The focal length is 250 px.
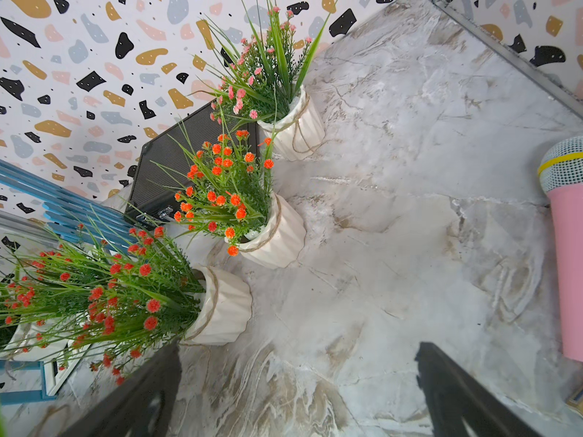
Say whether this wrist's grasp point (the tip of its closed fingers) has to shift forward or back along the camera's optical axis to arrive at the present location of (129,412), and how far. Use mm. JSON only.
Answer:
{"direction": "back", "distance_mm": 26}

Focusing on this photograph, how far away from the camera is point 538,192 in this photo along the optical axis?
0.240 metres

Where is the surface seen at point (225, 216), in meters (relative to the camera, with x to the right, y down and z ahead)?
(-0.065, -0.002, 0.244)

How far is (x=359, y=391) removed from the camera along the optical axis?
0.248 meters

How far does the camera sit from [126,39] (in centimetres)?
48.1

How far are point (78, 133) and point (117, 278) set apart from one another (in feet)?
1.838

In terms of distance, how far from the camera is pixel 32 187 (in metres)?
0.447

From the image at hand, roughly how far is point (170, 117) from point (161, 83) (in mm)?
80

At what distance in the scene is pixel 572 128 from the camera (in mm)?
246

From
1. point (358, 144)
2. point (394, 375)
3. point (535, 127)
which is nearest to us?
point (394, 375)

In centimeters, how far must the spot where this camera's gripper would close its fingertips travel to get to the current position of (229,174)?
19.4

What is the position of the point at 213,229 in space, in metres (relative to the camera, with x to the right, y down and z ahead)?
(-0.075, 0.010, 0.239)

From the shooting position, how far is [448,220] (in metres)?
0.270

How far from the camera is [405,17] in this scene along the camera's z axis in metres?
0.436

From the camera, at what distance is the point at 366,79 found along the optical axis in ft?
1.381

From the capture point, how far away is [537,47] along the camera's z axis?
0.321 metres

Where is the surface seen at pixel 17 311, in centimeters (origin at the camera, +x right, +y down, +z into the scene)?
(-34.8, 11.1, 32.5)

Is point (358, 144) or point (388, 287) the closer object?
point (388, 287)

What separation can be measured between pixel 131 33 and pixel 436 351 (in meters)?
0.645

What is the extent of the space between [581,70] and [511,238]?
0.754 feet

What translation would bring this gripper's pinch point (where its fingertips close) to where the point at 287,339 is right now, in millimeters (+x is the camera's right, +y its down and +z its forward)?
(-8, 91, 212)

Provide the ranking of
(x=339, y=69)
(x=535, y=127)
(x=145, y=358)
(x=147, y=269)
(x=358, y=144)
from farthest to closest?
1. (x=339, y=69)
2. (x=145, y=358)
3. (x=358, y=144)
4. (x=535, y=127)
5. (x=147, y=269)

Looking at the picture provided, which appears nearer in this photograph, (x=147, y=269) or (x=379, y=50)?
(x=147, y=269)

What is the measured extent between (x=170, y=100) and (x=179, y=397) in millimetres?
558

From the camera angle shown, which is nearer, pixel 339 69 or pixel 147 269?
pixel 147 269

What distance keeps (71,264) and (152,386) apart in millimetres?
367

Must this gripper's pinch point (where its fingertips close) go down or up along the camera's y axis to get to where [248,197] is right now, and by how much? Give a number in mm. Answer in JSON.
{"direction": "up", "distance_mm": 70}
